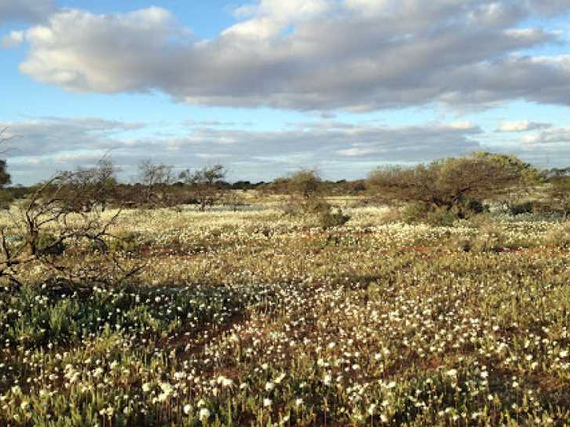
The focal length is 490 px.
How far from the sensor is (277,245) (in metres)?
20.7

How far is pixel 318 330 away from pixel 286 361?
62.3 inches

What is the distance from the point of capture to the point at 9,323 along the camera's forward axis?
7894 millimetres

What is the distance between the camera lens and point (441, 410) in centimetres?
501

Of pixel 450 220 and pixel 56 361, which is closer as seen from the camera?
pixel 56 361

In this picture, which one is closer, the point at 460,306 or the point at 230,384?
the point at 230,384

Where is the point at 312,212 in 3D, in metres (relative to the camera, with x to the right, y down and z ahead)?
(2.11, -0.09, 38.32)

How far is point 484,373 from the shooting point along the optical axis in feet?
18.2

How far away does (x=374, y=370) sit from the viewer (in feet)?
20.9

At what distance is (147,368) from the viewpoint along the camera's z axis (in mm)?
6210

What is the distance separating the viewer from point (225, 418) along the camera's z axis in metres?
4.98

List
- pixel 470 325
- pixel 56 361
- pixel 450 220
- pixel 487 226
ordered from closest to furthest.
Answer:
1. pixel 56 361
2. pixel 470 325
3. pixel 487 226
4. pixel 450 220

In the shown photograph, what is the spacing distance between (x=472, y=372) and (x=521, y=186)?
112ft

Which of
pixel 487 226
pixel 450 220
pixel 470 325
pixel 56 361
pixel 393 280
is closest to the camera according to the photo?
pixel 56 361

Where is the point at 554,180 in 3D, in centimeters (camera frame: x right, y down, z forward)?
(2414, -293, 4546)

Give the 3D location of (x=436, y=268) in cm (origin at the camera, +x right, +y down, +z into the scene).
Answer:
(408, 148, 1355)

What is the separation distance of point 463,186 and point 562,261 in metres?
17.7

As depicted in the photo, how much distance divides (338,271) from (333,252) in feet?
15.1

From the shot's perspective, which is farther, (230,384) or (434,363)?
(434,363)

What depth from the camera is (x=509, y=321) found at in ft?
27.4

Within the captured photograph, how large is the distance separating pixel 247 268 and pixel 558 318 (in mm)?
8486

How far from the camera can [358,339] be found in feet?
25.0

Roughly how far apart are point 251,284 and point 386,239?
10790mm
